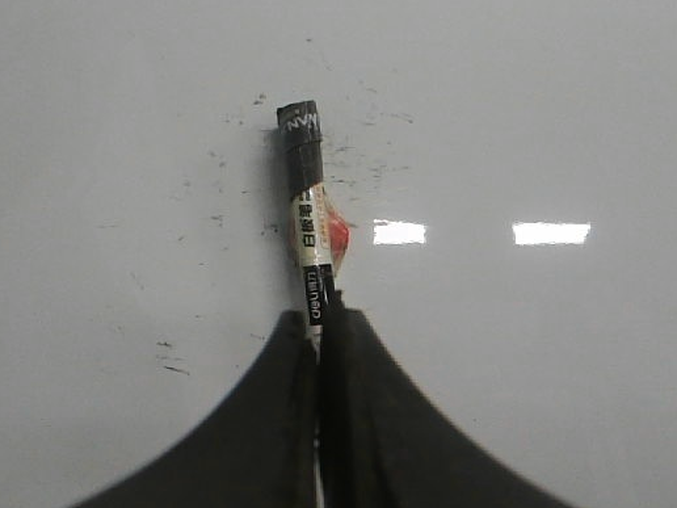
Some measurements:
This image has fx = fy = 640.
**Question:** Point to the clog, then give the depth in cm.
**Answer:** Not in view

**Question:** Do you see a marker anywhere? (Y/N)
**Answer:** Y

